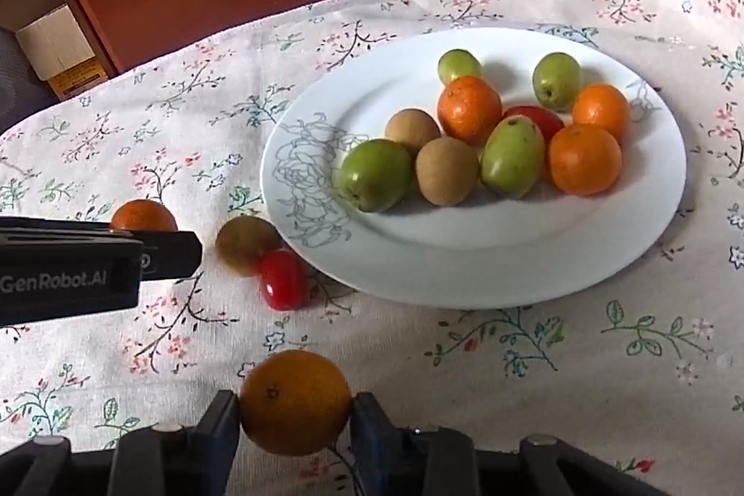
### If the robot turns its camera a little to the right, does the floral cloth @ [720, 370] move toward the middle of the view?
yes

### If an object sitting exactly at the photo's centre swapped places with the floral cloth @ [720, 370], which way would the floral cloth @ [720, 370] move, right or left?
left

### Which side of the frame should the arm head for if it wants to avoid the white plate @ [486, 252]: right or left?
left

### Were the red fruit @ [280, 269] and the brown fruit @ [445, 163] swapped, would the camera then see the red fruit @ [280, 269] to the right or left of the brown fruit @ [445, 163]?
right

